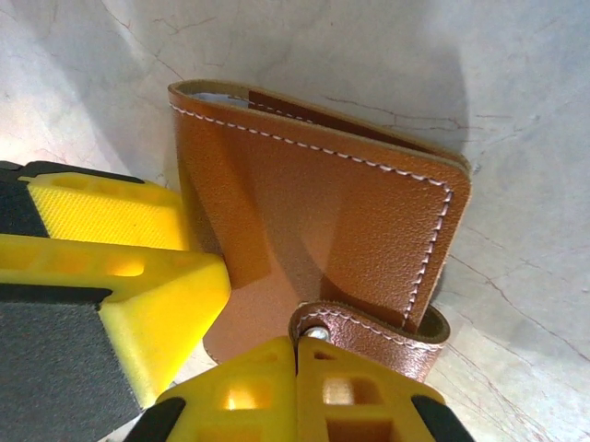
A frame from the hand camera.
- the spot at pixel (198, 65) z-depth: 10.6 centimetres
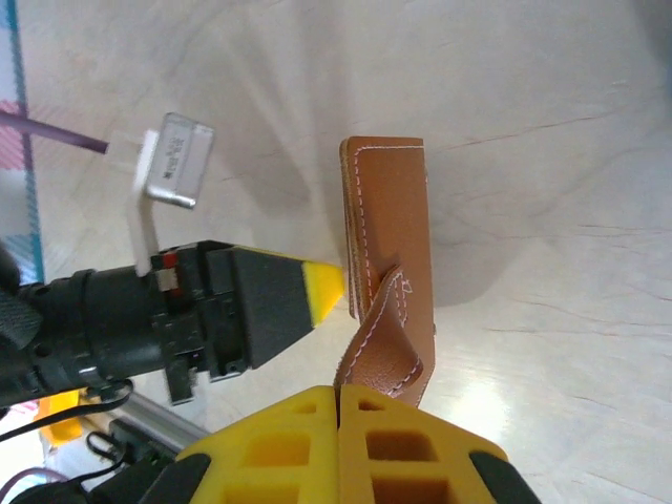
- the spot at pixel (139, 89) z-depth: 36.2 centimetres
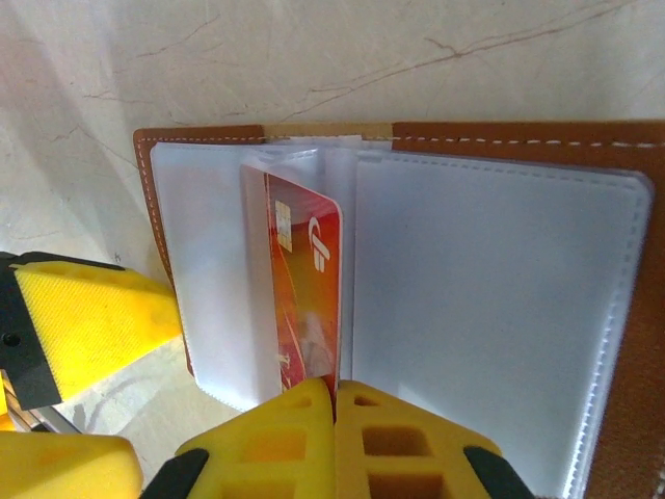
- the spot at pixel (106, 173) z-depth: 17.5 centimetres
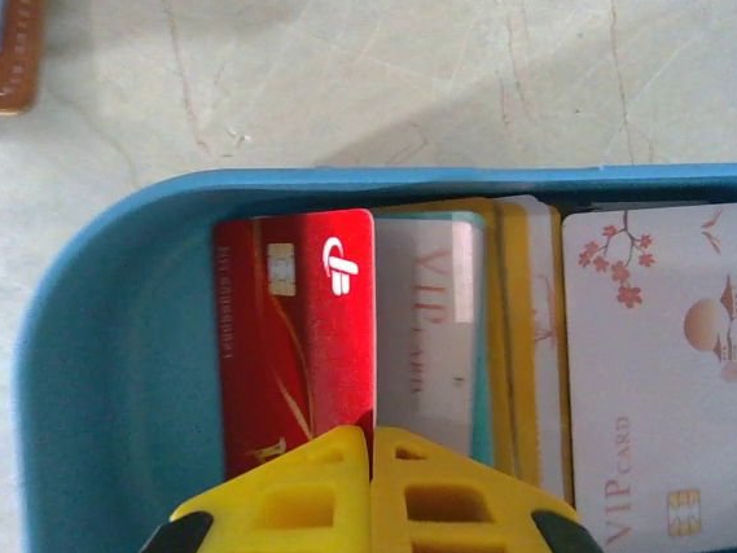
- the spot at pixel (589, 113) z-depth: 14.3 centimetres
